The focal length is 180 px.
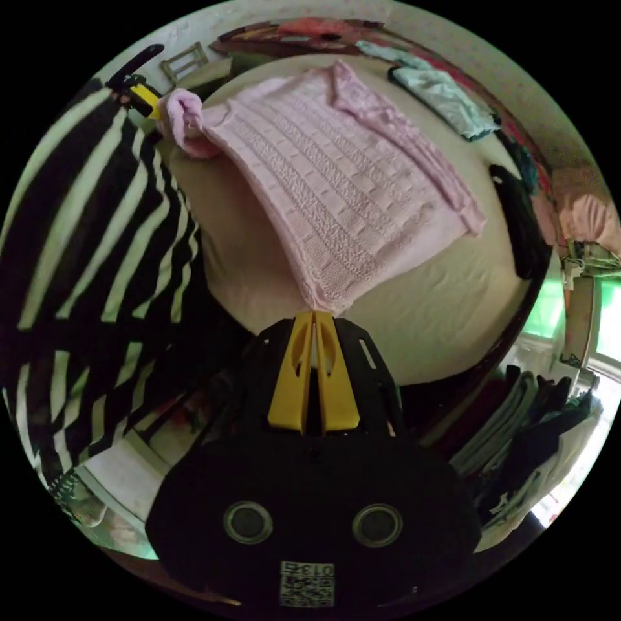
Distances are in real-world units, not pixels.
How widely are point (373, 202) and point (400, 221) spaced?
36mm

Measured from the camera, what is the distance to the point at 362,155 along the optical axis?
165 mm

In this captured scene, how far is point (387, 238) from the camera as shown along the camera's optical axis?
6.76 inches

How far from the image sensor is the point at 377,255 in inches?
6.81

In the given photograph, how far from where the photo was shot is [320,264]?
17.0 cm

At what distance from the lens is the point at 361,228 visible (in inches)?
6.89

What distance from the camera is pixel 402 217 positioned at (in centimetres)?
17.0

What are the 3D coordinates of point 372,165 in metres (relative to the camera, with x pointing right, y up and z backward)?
(0.072, 0.180, -0.166)

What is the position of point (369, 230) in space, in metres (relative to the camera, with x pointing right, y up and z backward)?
(0.060, 0.090, -0.174)

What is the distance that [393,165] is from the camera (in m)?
0.17

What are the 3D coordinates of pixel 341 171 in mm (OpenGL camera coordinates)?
(33, 164, -166)

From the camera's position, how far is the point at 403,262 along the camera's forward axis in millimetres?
176

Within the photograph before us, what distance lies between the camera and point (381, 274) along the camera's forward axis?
173 mm
